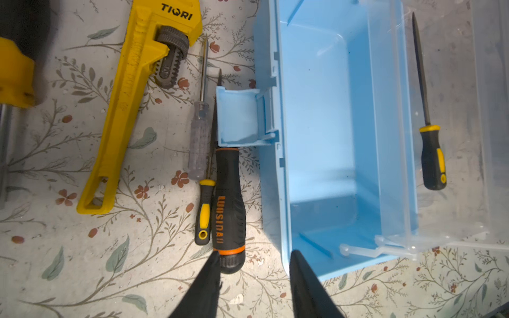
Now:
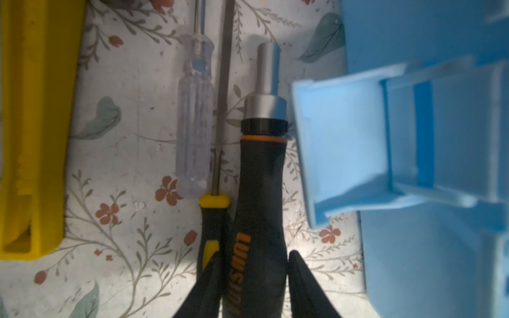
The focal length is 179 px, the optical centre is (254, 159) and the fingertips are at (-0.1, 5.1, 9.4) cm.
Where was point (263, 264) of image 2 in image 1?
[232, 208]
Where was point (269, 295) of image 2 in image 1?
[236, 223]
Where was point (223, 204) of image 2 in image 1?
[212, 183]
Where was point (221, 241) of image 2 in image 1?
[210, 204]
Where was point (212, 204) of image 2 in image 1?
[207, 183]
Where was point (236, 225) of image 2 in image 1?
[217, 193]
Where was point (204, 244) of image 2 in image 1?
[201, 207]
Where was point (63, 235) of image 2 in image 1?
[113, 204]
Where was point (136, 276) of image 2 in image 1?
[154, 232]
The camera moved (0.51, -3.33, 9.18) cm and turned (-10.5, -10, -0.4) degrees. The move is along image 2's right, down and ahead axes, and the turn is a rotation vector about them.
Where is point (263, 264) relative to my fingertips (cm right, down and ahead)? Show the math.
Match in image 1: (232, 208)
Lens distortion: small
With the camera's turn undone = (232, 208) rotated by (10.5, 10, 0.4) degrees = (263, 174)
Parallax in y = 174 - 264 = -90 px
Pixels from centre = 174 - 159 = 15 px
Depth = (focal length * move down - pixels from centre * move ahead) / parallax = (179 * (-3.33) - 15 * 9.18) / (-90) = (-596.07 - 137.7) / (-90) = -733.77 / (-90) = 8.2 cm
Right of the camera ~ 0.4 cm
Down from the camera ~ 4.5 cm
Offset = (right, down, depth) - fingertips = (0.4, 4.5, 8.2) - (-0.1, 5.1, 9.4) = (0.5, -0.6, -1.2) cm
Would the fingertips close on that exact spot? maybe
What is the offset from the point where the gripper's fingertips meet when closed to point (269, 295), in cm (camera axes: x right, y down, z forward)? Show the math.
Match in image 1: (236, 223)
Lens distortion: small
With the camera's turn undone = (236, 223) rotated by (10.5, 10, 0.4) degrees = (267, 188)
Parallax in y = 188 - 295 = -107 px
Pixels from centre = 188 - 159 = 29 px
Depth = (focal length * move down - pixels from centre * move ahead) / parallax = (179 * (-3.33) - 29 * 9.18) / (-107) = (-596.07 - 266.22) / (-107) = -862.29 / (-107) = 8.1 cm
Right of the camera ~ 0.6 cm
Down from the camera ~ 5.7 cm
Offset = (right, down, depth) - fingertips = (0.6, 5.7, 8.1) - (-0.1, 5.1, 9.4) = (0.7, 0.6, -1.3) cm
Would the fingertips close on that exact spot? yes
